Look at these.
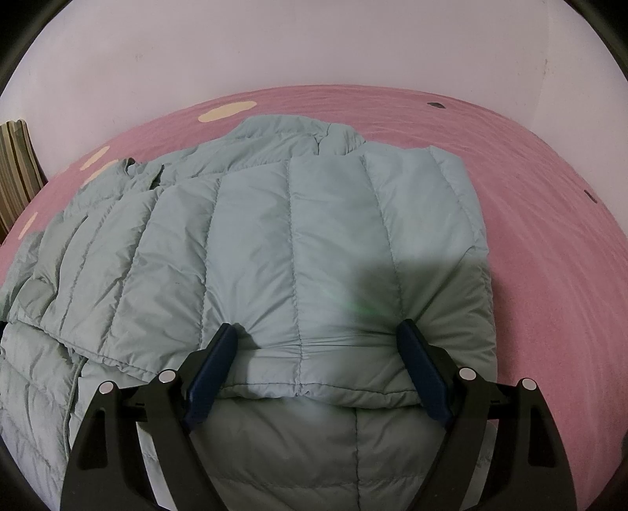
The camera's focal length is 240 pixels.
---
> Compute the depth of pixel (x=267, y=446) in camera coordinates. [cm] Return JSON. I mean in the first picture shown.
{"result_cm": 7.5}
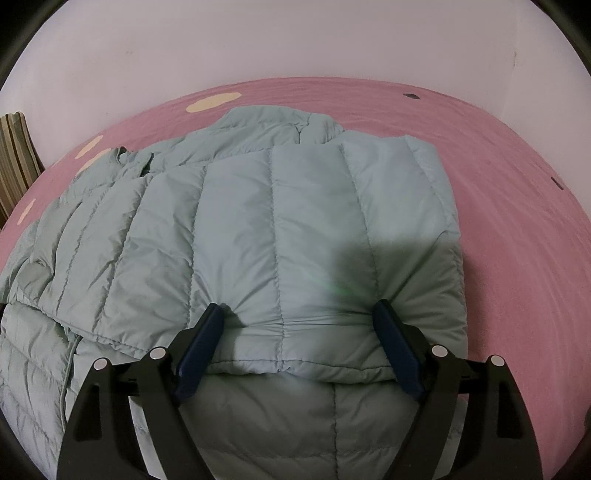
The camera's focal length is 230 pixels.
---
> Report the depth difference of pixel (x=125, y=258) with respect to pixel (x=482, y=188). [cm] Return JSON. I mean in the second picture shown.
{"result_cm": -6.0}
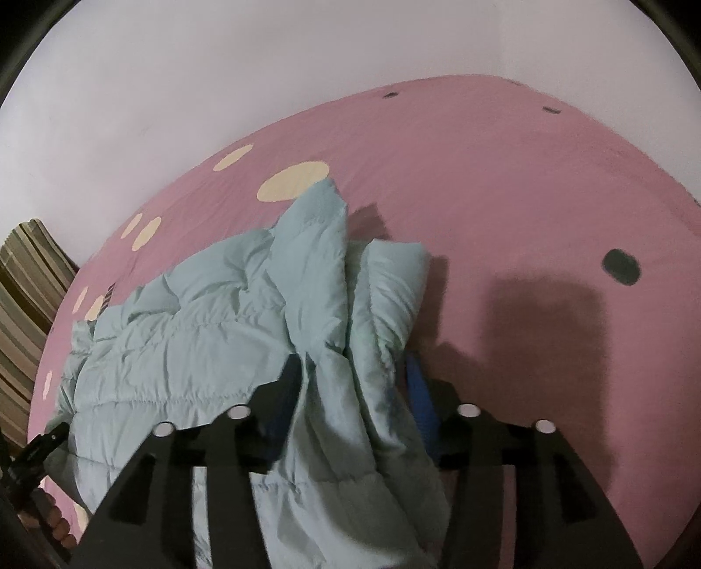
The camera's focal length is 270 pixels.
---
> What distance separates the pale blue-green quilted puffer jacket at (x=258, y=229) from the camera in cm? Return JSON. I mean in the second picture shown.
{"result_cm": 12.5}
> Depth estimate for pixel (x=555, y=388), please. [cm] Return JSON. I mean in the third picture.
{"result_cm": 12.2}
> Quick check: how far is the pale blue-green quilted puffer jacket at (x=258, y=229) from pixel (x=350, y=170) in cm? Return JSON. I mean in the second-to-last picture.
{"result_cm": 7.4}
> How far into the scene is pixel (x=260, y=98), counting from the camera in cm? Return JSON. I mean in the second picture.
{"result_cm": 33.9}
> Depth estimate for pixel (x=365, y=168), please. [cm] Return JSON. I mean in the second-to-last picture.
{"result_cm": 14.2}
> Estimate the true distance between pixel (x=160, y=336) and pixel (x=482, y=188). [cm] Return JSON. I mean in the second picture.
{"result_cm": 30.5}
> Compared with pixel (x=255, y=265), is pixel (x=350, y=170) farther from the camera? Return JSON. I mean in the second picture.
{"result": true}
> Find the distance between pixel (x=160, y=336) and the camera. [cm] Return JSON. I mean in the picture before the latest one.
{"result_cm": 9.5}
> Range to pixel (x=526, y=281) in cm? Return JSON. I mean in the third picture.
{"result_cm": 16.7}
